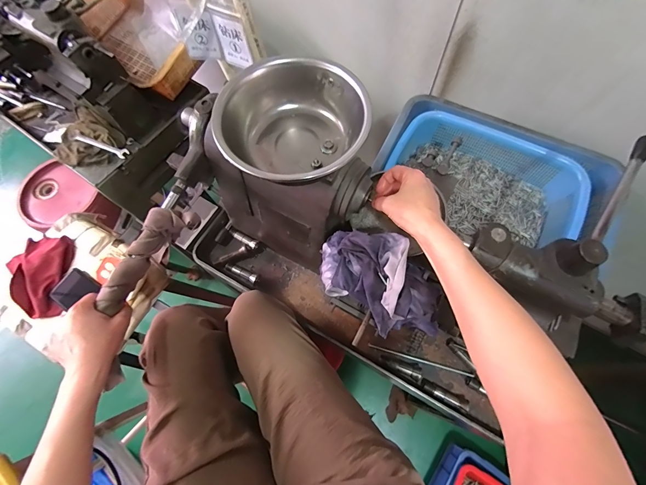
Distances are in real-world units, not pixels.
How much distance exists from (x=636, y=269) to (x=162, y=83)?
1.336 metres

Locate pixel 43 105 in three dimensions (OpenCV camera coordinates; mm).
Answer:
(-783, -384, 870)

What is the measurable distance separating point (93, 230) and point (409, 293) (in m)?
0.707

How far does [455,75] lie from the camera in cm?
68.8

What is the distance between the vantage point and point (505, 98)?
66.7 cm

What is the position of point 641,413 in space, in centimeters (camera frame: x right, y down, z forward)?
(73.2, 39.2, 71.1)

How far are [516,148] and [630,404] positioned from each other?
0.692 metres

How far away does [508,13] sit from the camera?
54.0 cm

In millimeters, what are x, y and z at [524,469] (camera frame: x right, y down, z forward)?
(135, 152, 207)

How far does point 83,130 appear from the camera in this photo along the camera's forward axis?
29.37 inches

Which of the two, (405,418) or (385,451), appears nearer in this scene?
(385,451)

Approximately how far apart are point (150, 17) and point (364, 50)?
0.644 meters

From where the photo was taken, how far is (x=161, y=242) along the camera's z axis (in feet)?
1.480

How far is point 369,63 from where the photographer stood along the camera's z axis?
2.587 ft

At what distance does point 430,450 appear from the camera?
42.93 inches

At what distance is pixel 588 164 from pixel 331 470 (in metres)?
0.668

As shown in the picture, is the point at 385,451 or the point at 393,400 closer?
the point at 385,451

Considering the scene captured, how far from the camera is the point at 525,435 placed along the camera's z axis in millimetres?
224

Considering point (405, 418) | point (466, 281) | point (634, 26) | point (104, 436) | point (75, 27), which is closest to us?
point (466, 281)

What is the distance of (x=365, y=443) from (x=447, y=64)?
0.738m

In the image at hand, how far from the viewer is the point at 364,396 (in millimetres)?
1156

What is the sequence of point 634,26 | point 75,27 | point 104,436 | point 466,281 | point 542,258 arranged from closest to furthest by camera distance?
point 466,281
point 542,258
point 634,26
point 75,27
point 104,436

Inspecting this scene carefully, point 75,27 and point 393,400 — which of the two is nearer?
point 75,27
